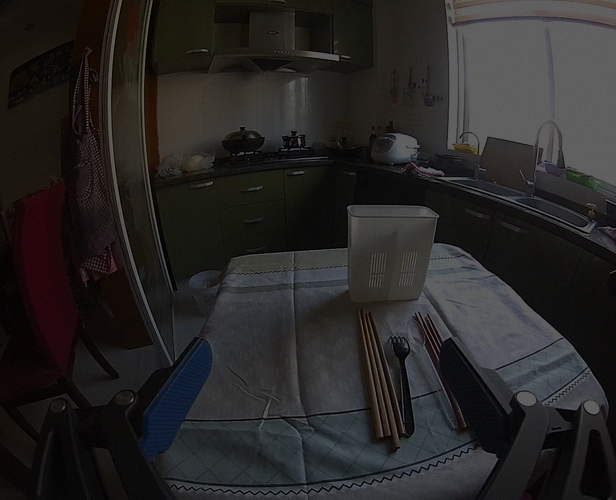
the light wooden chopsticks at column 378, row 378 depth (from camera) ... 12.0 in
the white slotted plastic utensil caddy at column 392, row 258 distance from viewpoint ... 16.7 in
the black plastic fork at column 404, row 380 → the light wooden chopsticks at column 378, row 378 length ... 1.3 in
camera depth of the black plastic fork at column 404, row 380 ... 11.6 in
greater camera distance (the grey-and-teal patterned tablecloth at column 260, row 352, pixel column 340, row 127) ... pixel column 340, row 127
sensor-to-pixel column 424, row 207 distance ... 17.4 in
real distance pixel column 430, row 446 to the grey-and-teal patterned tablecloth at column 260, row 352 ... 10.0 in
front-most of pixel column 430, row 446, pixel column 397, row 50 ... pixel column 430, row 446
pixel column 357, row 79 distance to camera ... 85.8 in
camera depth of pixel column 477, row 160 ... 53.2 in
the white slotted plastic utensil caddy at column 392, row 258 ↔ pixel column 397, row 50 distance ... 85.1 in
